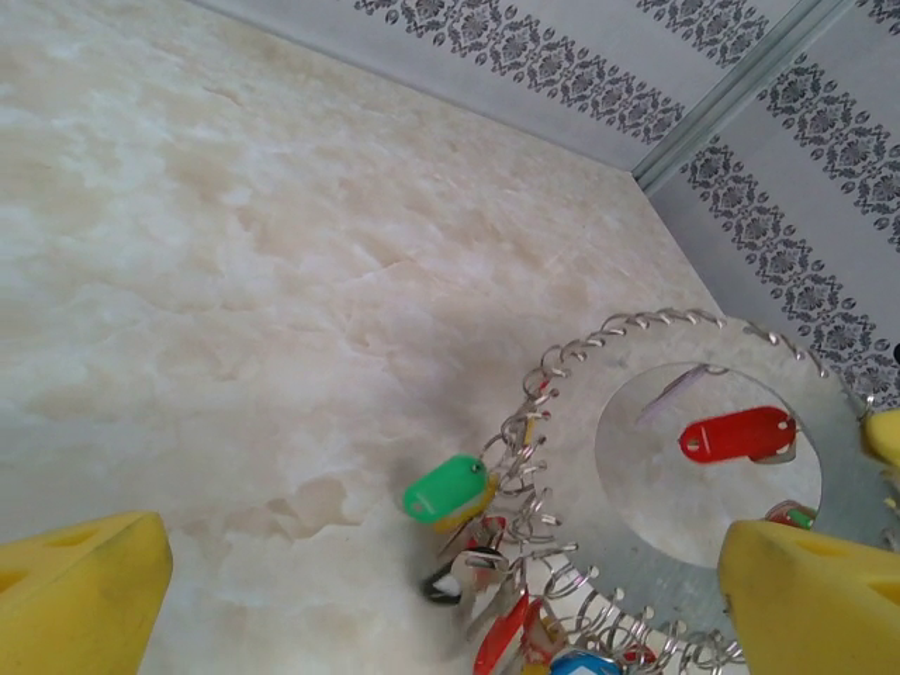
Question: In the camera image, which way does the gripper travel when it goes straight from the green-tagged key at 457,481 over to the red-tagged key at 754,435: left or right?
Answer: right

Question: If this photo were flipped vertically, which side would the red-tagged key at 754,435 be on, left or right?
Answer: right

